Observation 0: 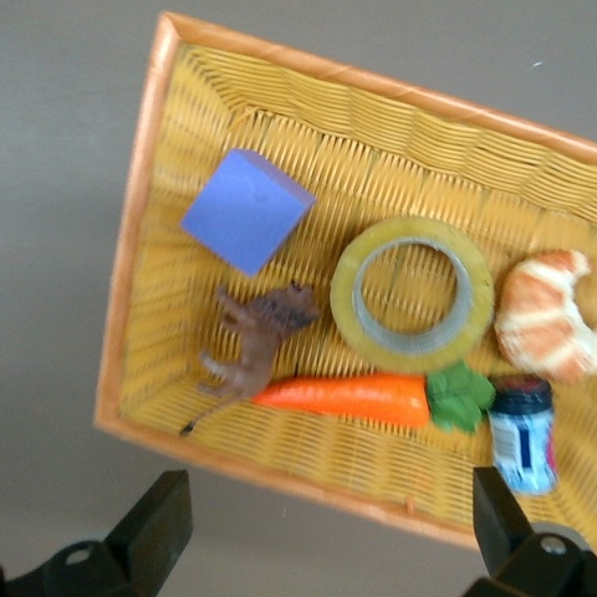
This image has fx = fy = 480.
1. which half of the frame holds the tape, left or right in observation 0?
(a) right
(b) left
a
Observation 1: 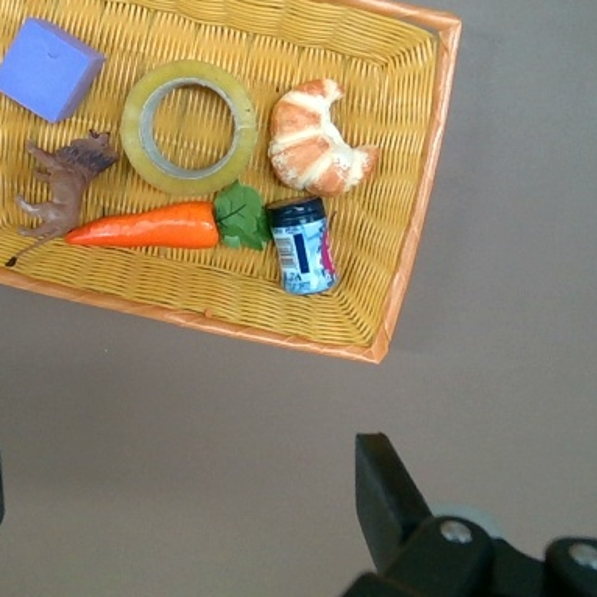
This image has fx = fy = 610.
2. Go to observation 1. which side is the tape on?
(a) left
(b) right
a
